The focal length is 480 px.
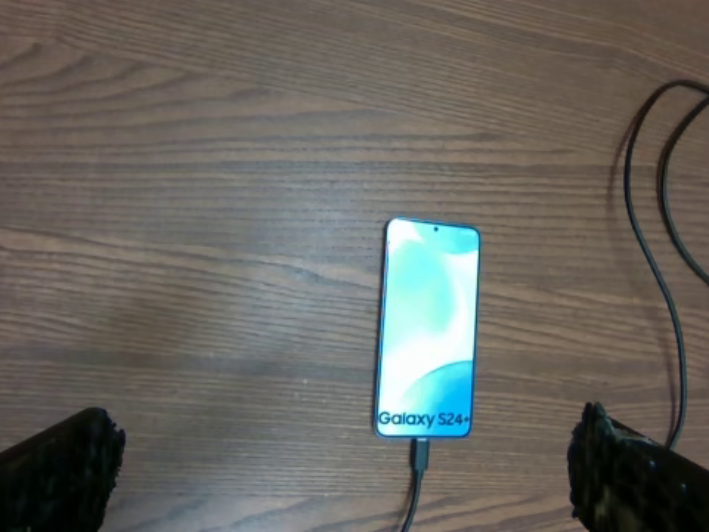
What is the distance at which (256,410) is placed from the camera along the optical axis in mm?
324

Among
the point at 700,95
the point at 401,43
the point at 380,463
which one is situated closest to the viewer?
the point at 380,463

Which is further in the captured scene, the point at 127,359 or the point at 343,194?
the point at 343,194

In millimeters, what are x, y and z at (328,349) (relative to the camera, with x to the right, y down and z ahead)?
(-18, 59, 340)

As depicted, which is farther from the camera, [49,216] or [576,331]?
[576,331]

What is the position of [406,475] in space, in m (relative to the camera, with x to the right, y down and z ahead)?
(0.038, 0.152, 0.349)

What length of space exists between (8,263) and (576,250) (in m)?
0.413

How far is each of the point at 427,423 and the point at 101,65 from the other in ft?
1.088

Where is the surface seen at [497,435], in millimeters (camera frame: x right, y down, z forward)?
(110, 131, 370)

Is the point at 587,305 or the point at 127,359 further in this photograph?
the point at 587,305

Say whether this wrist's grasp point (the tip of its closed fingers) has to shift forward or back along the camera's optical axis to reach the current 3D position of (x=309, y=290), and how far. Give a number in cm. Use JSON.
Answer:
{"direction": "forward", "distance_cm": 24.4}

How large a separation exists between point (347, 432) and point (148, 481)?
5.25 inches

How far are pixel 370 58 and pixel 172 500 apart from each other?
0.340 m

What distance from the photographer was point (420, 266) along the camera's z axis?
0.354 m

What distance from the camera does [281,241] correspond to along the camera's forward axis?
0.337m

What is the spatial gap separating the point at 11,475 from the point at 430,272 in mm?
308

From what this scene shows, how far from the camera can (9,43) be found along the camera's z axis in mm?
301

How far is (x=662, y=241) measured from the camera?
0.425 m

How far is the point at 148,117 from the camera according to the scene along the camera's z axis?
319 millimetres

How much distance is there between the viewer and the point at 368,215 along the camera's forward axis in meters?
0.355

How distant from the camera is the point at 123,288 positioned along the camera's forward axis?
308 millimetres

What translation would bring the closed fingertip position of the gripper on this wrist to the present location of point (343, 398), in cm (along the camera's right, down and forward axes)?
(-0.6, 6.0, 24.5)

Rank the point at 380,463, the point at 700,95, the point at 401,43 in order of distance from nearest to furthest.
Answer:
the point at 380,463 < the point at 401,43 < the point at 700,95

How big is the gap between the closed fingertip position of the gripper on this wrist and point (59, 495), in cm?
5.0

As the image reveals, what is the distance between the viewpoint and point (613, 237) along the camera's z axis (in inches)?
16.19

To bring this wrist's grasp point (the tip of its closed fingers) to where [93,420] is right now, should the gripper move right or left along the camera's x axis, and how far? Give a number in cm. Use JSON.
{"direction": "left", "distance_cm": 4.7}
